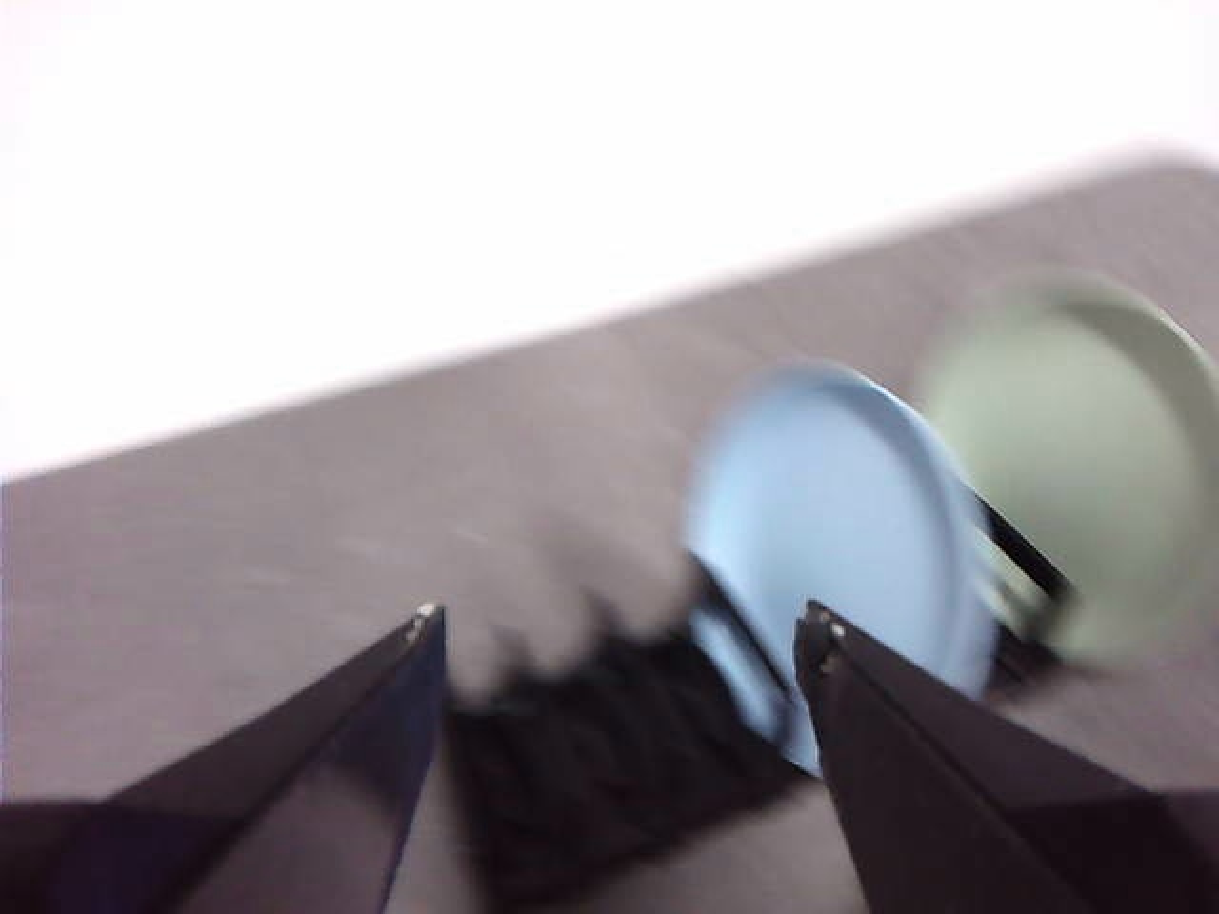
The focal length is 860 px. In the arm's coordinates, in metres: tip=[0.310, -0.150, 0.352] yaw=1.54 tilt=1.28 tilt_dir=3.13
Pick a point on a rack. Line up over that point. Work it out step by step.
Rack: at (593, 762)
Where the gripper would land: below the picture
Gap right in the picture ~ -0.038 m
Gap up in the picture ~ 0.188 m
Picture right, in the arm's axes = (cos(yaw), sin(yaw)) = (cos(1.54), sin(1.54)) = (0.031, 1.000)
Picture up, in the arm's axes = (-sin(yaw), cos(yaw)) = (-1.000, 0.031)
Move = gap right * picture right + gap up * picture up = -0.038 * (0.031, 1.000) + 0.188 * (-1.000, 0.031) = (-0.189, -0.032) m
Goal = tip + move = (0.310, -0.150) + (-0.189, -0.032) = (0.121, -0.182) m
Distance to move = sqrt((-0.189)**2 + (-0.032)**2) = 0.192 m
Lined up before the move (within 0.02 m)? 0.192 >= 0.02, so no
